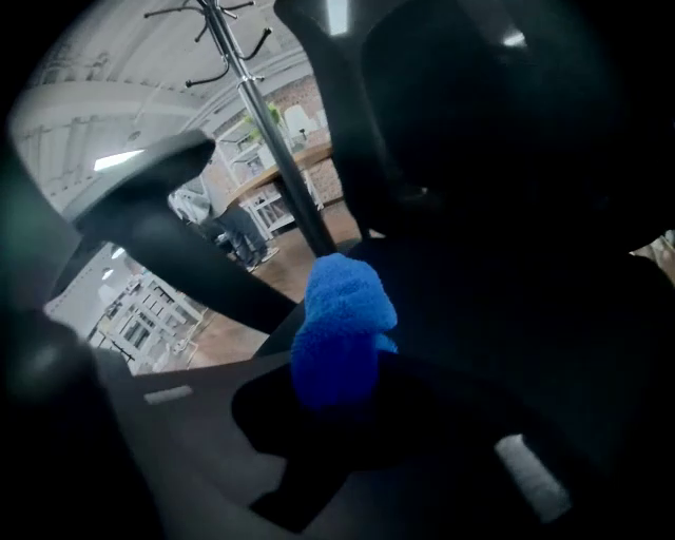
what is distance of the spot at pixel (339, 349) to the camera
Estimated at 65 millimetres.
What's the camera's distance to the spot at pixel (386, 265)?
Depth: 193 millimetres.
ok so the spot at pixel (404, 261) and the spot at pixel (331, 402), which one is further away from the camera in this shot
Probably the spot at pixel (404, 261).
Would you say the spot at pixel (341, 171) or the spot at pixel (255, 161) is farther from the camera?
That would be the spot at pixel (255, 161).
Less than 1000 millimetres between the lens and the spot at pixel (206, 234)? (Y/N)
N
